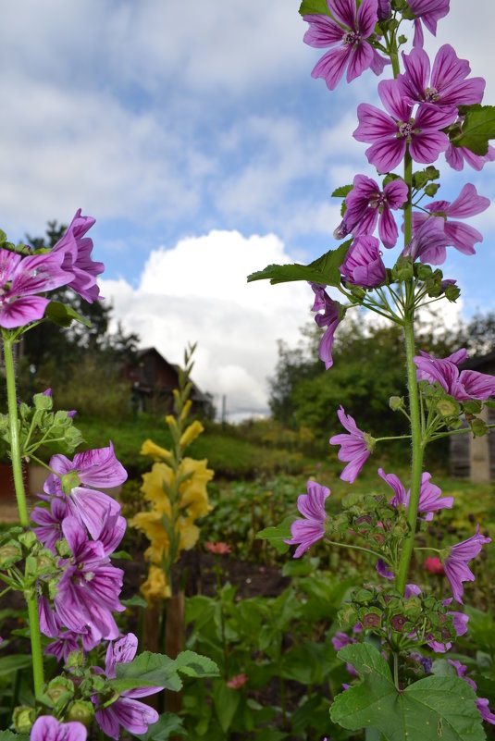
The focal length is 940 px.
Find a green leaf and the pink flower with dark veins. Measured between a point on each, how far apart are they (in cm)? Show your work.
Green leaf: pixel (307, 271), depth ~ 53.9 cm
Pink flower with dark veins: pixel (402, 129), depth ~ 58.3 cm
Offset in the image plane ~ 11.2 cm
Depth offset = 58.3 - 53.9 = 4.4 cm
Straight-line distance = sqrt(offset in the image plane**2 + depth offset**2) = sqrt(11.2**2 + 4.4**2) = 12.0 cm
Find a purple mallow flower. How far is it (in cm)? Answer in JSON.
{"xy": [88, 585], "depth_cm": 46.7}
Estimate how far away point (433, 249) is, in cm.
57.7
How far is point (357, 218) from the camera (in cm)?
59.7
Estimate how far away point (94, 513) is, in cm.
47.5
